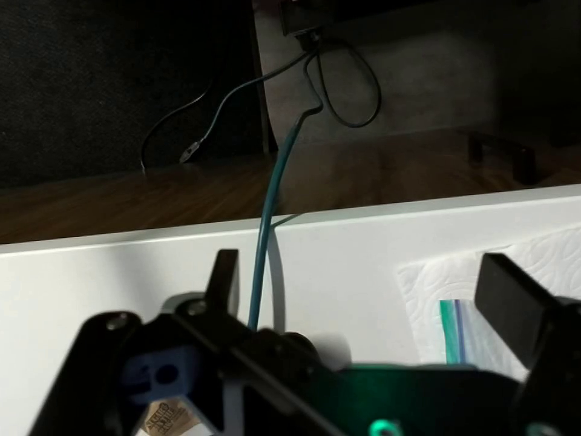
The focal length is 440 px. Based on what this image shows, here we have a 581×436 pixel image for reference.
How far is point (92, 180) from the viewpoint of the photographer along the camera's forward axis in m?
1.184

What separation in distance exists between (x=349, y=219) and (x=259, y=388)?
28.3cm

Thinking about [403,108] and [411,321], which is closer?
[411,321]

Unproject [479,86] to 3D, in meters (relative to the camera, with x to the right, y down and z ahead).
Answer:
(0.474, -0.331, 1.135)

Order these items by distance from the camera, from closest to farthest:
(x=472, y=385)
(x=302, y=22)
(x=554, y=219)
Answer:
(x=472, y=385)
(x=554, y=219)
(x=302, y=22)

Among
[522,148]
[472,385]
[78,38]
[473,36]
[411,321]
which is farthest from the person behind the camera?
[78,38]

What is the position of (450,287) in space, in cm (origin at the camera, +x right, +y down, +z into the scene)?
(12.7, 5.5, 35.9)

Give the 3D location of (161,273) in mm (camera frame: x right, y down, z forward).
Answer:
(-117, 50, 400)

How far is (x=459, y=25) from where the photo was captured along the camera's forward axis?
1102 millimetres

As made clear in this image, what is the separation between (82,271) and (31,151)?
116.8 centimetres

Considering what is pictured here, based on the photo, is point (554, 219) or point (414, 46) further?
point (414, 46)

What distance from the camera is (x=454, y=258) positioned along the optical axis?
35.2cm

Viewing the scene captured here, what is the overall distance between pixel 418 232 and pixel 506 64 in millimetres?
955

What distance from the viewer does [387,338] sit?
1.255ft

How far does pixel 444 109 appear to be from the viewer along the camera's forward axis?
3.812 ft

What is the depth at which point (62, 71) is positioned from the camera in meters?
1.277

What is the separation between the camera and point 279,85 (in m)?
1.198

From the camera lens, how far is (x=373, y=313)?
37.8cm

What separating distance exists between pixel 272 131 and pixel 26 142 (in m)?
0.787

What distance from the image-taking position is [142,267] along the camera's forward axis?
0.401 meters

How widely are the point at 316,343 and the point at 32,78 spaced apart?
1.312 m

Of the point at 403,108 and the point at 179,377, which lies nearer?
the point at 179,377

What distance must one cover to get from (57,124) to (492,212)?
52.79 inches
